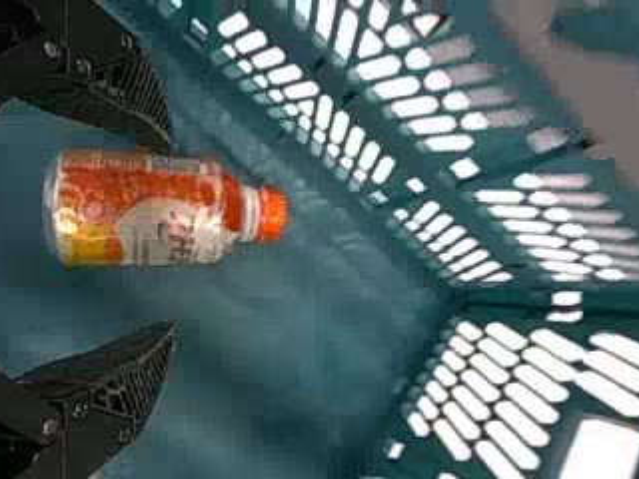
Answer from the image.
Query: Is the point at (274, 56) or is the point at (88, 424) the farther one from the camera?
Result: the point at (274, 56)
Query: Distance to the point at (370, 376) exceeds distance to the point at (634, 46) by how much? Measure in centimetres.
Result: 21.1 cm
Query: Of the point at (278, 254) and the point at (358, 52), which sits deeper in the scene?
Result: the point at (278, 254)
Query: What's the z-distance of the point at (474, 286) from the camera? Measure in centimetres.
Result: 35.1 cm
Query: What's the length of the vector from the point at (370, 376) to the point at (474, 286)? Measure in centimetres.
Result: 11.2 cm
